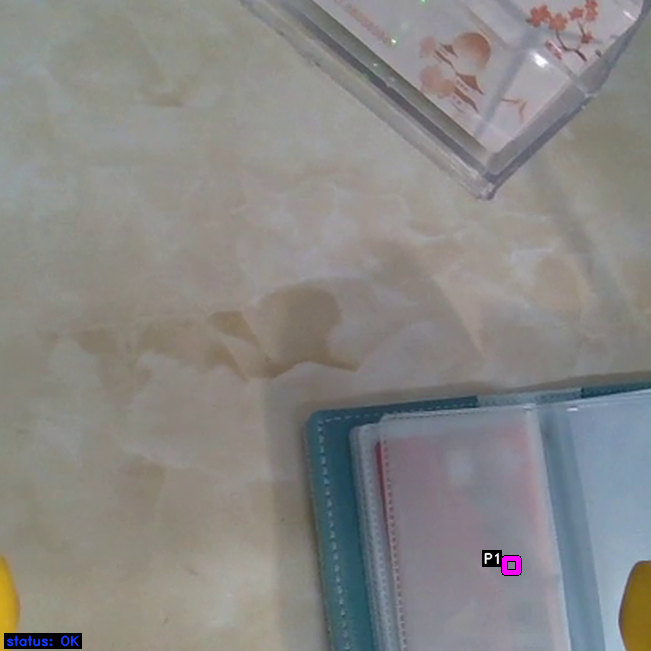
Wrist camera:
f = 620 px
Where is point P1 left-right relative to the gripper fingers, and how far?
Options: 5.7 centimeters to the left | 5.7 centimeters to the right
5.7 centimeters to the right
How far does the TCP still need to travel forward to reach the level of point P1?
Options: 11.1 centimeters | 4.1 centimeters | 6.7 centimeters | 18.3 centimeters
6.7 centimeters
